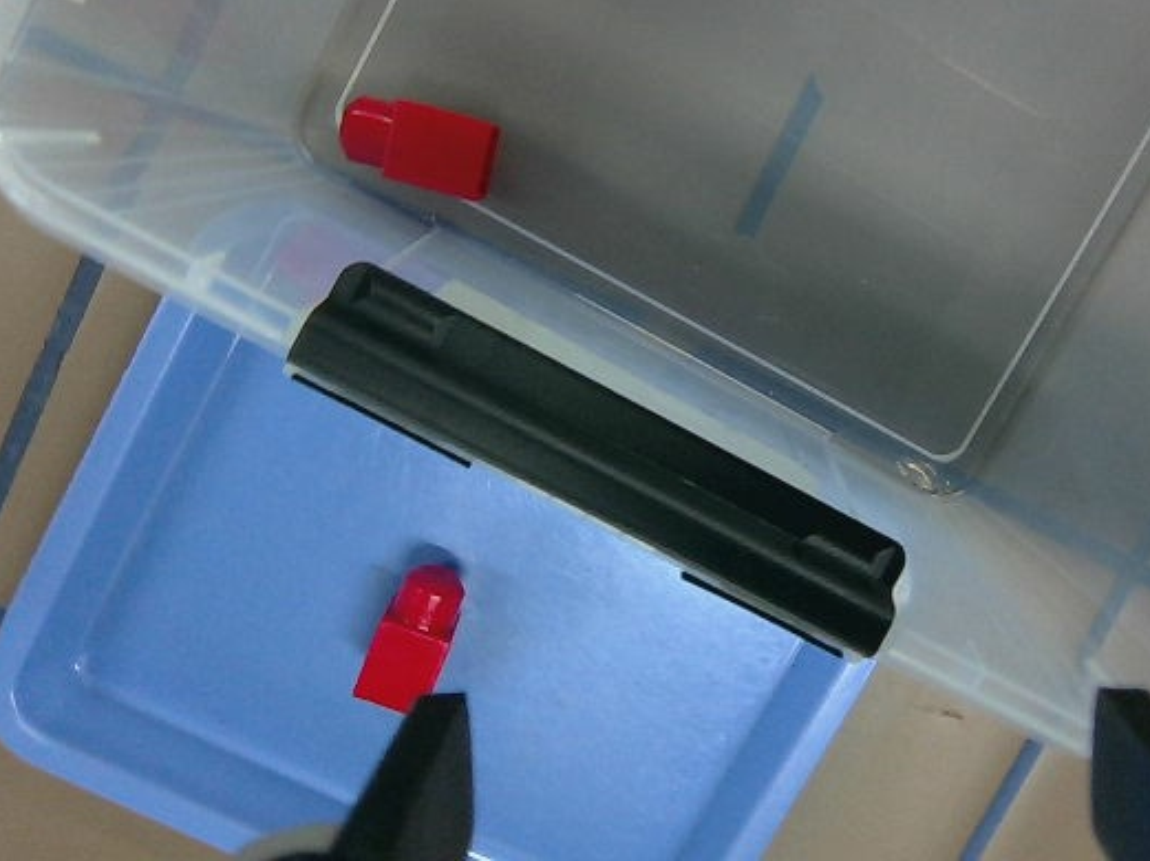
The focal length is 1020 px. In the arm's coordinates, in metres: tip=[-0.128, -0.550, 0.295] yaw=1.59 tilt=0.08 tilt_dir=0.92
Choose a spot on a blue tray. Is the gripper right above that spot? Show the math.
Blue tray: at (239, 530)
Where the gripper would land: (724, 471)
Error right in the picture ~ -0.199 m
Error up in the picture ~ -0.067 m
Picture right, in the arm's axes = (cos(yaw), sin(yaw)) = (cos(1.59), sin(1.59)) = (-0.019, 1.000)
Picture up, in the arm's axes = (-sin(yaw), cos(yaw)) = (-1.000, -0.019)
Move = error right * picture right + error up * picture up = -0.199 * (-0.019, 1.000) + (-0.067) * (-1.000, -0.019) = (0.071, -0.198) m
Target = tip + move = (-0.128, -0.550) + (0.071, -0.198) = (-0.057, -0.748) m
Length of the move = sqrt(0.071**2 + (-0.198)**2) = 0.210 m
Lined up (within 0.02 m)? 0.210 >= 0.02, so no
